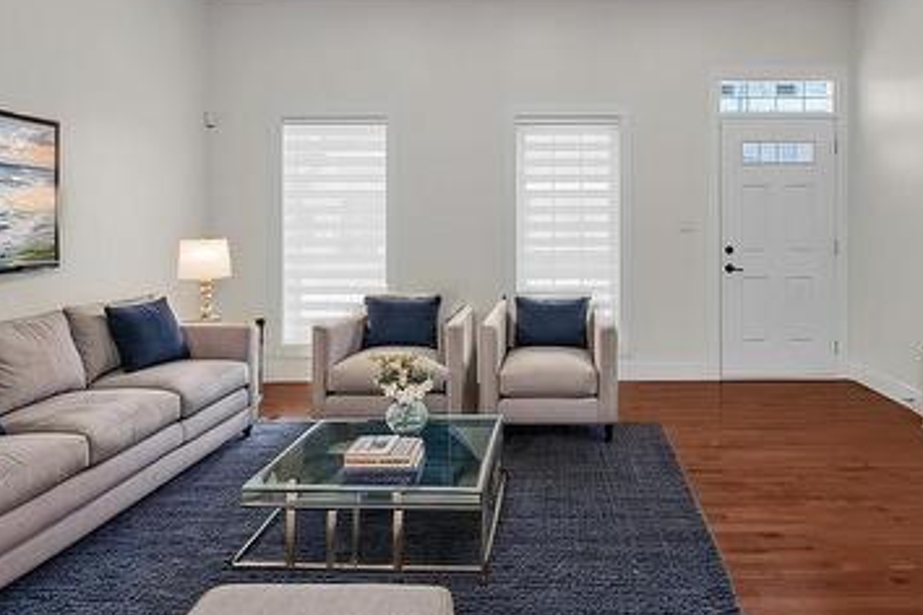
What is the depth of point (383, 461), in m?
2.670
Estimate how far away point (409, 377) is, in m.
3.225
